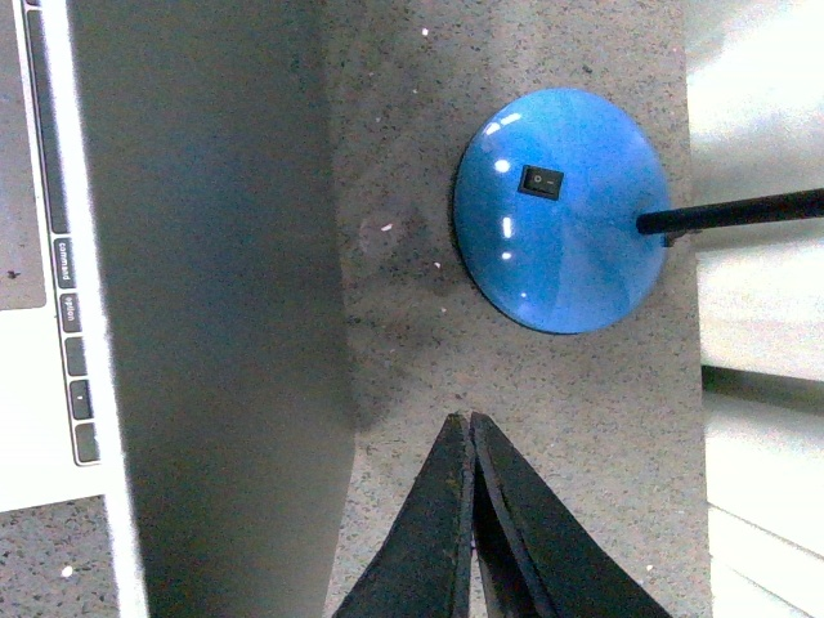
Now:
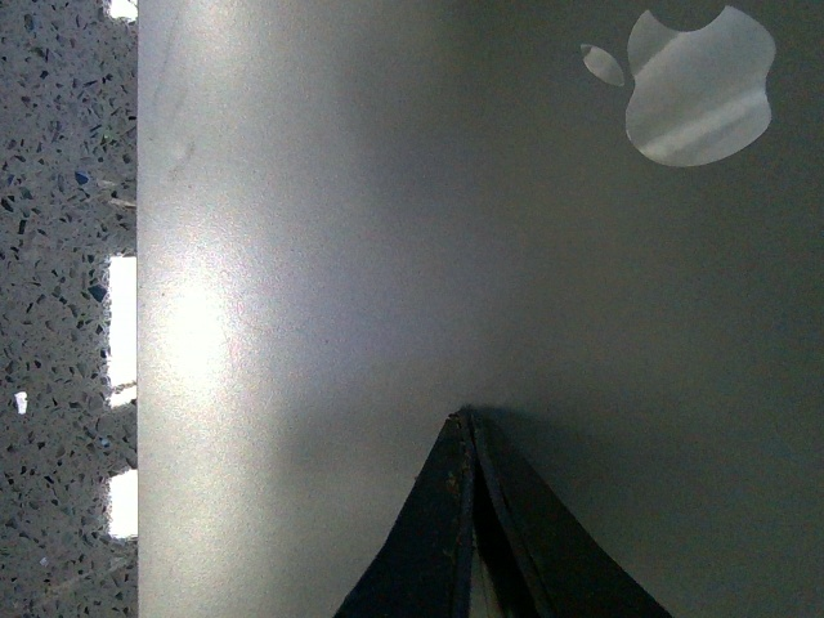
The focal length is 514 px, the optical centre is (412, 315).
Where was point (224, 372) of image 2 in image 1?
out of view
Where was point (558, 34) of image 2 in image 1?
out of view
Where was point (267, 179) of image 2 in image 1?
out of view
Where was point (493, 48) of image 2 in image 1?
out of view
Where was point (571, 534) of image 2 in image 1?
on the gripper
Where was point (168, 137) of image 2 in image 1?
out of view
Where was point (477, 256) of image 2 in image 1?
out of view
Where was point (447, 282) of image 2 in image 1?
out of view
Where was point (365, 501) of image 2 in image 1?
out of view
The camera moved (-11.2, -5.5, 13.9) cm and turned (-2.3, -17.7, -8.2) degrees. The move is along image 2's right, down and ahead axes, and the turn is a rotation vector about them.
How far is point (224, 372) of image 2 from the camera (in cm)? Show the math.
Match in image 1: out of view, so can't triangulate
Depth by eye ~ 10.3 cm
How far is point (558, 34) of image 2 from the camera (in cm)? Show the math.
Match in image 1: out of view, so can't triangulate
Depth by eye ~ 9.8 cm
